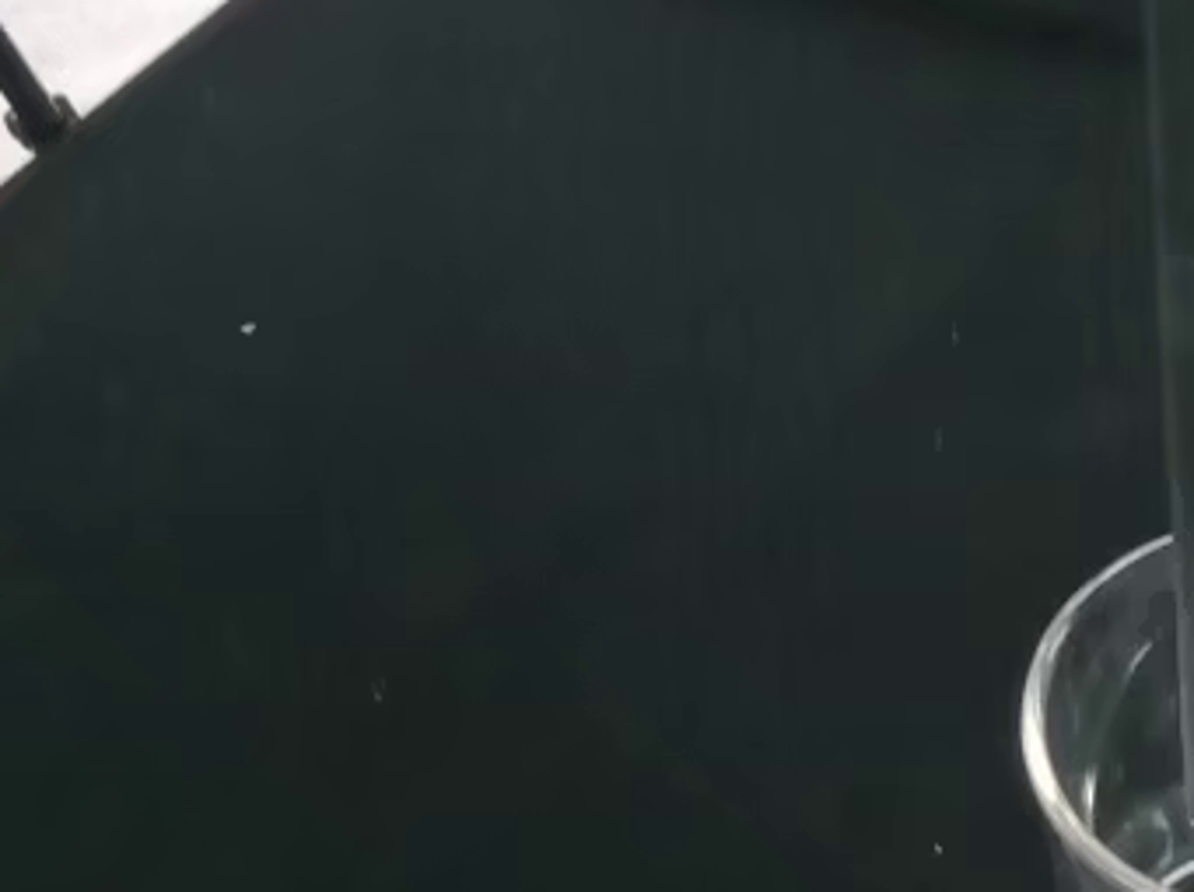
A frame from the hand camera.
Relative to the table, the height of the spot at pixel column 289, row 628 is 0 cm.
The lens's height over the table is 33 cm.
